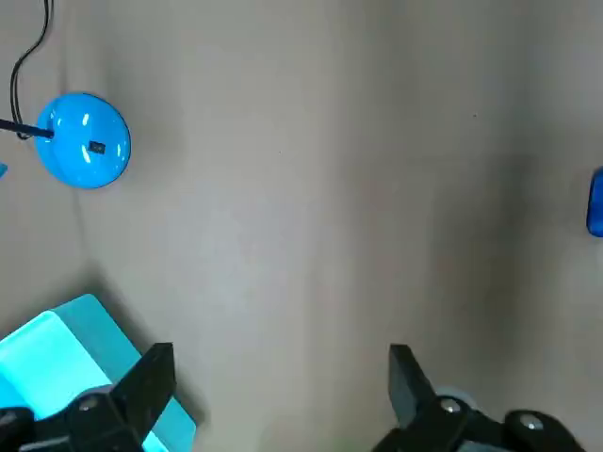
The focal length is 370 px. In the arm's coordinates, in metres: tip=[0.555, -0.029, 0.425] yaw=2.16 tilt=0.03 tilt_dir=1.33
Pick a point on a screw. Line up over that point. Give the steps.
Screw: at (530, 421)
Going straight down, the gripper lands at: (296, 222)
Error right in the picture: about 0.064 m
Error up in the picture: about 0.014 m, after correcting for the viewing angle (in raw pixels, the point is below the landing spot)
Picture right, in the arm's axes = (cos(yaw), sin(yaw)) = (cos(2.16), sin(2.16)) = (-0.556, 0.831)
Picture up, in the arm's axes = (-sin(yaw), cos(yaw)) = (-0.831, -0.556)
Move = error right * picture right + error up * picture up = 0.064 * (-0.556, 0.831) + 0.014 * (-0.831, -0.556) = (-0.047, 0.045) m
Target = tip + move = (0.555, -0.029) + (-0.047, 0.045) = (0.508, 0.016) m
Length of the move = sqrt((-0.047)^2 + 0.045^2) = 0.065 m
Already lined up (within 0.02 m)? 0.065 >= 0.02, so no
